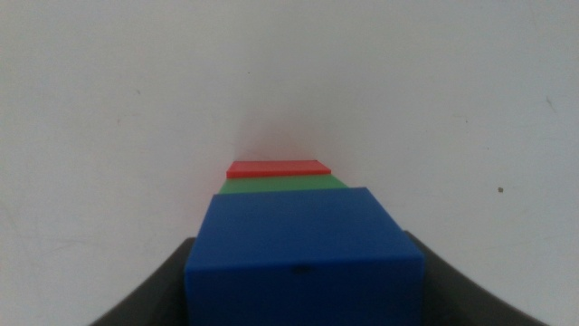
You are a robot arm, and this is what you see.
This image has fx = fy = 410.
Operator: Relative to the blue cube at <304, 254>, how far back does point <4, 308> sit?
Robot: ~0.14 m
Operator: Is the gap between the camera and point <184, 282> smaller than 0.06 m? Yes or no?
Robot: no
Operator: From the camera, how far is point <178, 239>?
Robot: ~0.24 m
Operator: Please tell me the depth of point <117, 127> as seen from the camera.
Robot: ~0.23 m
Operator: how far between point <178, 239> and the blue cube at <304, 254>
Robot: ~0.16 m
Operator: What distance is there between point <4, 308> and point <195, 20>?
Robot: ~0.20 m
Operator: Find the distance between point <117, 127> and point <172, 114>.
Robot: ~0.03 m
